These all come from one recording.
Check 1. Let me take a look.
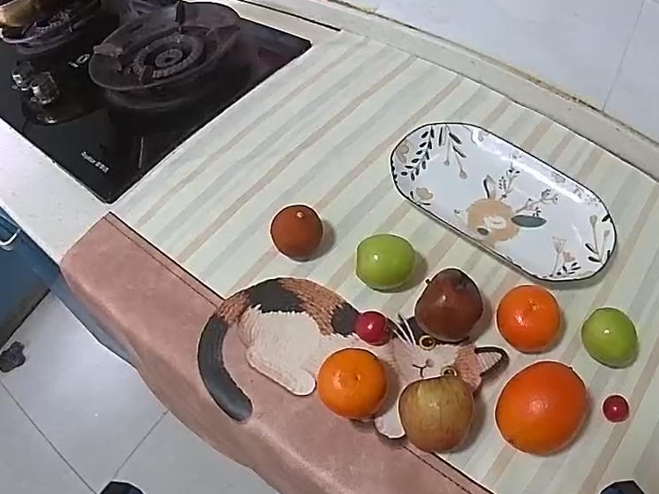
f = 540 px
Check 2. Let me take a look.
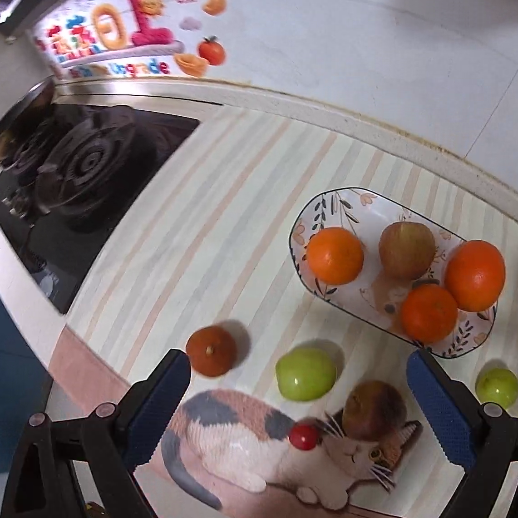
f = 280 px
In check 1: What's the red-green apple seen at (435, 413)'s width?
about 2.6 inches
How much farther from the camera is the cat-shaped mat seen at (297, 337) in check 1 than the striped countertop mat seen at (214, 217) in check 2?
6.8 inches
